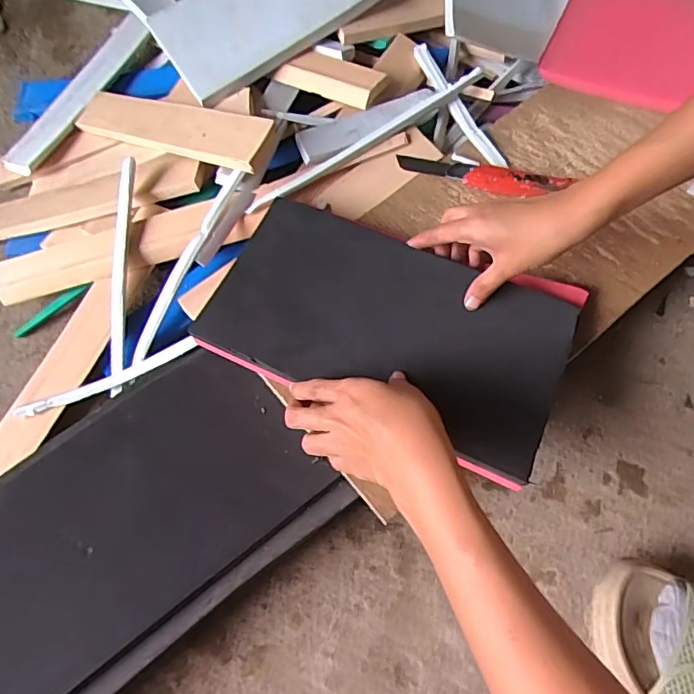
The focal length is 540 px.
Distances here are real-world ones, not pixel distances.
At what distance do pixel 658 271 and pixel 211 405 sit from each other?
1.341 ft

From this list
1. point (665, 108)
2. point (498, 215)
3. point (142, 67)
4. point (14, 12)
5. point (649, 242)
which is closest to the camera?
point (498, 215)

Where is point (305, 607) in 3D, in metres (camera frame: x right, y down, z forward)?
(-0.034, 0.214, 0.445)

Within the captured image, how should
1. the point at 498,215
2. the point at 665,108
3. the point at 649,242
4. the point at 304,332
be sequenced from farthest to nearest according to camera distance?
the point at 665,108, the point at 649,242, the point at 304,332, the point at 498,215

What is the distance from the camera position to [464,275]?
45.9cm

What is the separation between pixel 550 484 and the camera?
0.475 meters

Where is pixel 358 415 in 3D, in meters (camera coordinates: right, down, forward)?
(0.008, 0.044, 0.347)

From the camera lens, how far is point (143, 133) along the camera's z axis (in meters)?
0.558

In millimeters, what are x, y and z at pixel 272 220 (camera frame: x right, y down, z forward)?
(-66, -113, 483)

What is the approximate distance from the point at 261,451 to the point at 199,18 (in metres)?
0.463

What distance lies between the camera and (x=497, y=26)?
23.09 inches

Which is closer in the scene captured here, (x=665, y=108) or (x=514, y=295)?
(x=514, y=295)

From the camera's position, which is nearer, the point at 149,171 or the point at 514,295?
the point at 514,295

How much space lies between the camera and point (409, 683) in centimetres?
42.1

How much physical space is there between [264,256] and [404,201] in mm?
152

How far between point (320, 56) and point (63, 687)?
0.595 m

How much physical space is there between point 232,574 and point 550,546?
26.4 centimetres

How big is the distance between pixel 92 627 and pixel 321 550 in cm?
17.9

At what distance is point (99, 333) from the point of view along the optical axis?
51.6cm

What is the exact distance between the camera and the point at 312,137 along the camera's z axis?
1.710 feet

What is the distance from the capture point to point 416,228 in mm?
501

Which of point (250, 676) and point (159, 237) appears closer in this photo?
point (250, 676)

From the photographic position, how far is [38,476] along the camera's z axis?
1.376 feet
